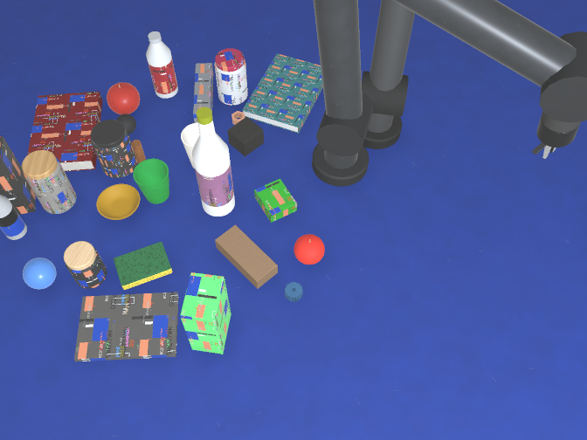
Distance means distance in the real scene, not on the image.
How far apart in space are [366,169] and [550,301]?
0.48 meters

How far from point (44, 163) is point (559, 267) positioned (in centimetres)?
111.7

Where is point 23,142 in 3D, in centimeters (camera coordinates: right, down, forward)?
(-68.3, -19.5, 144.6)

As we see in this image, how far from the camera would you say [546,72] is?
3.198 feet

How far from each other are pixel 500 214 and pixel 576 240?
0.16 metres

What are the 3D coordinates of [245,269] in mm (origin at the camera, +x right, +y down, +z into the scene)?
(-100, 103, 1221)

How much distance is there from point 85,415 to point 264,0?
49.83 inches

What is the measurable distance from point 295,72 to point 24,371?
97.7cm

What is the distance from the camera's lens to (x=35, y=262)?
3.895ft

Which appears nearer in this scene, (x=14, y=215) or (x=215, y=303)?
(x=215, y=303)

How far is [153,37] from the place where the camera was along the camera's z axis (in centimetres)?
139.6

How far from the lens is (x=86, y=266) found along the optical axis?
115.7cm

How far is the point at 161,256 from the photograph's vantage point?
124.6 centimetres

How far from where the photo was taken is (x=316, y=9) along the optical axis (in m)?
1.04

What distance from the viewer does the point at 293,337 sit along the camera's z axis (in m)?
1.18

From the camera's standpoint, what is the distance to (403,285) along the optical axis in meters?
1.25

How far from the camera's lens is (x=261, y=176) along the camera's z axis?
4.585 feet

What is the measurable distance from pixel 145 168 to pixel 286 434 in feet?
2.15

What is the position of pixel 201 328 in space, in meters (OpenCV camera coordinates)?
(-0.167, 0.197, 1.056)
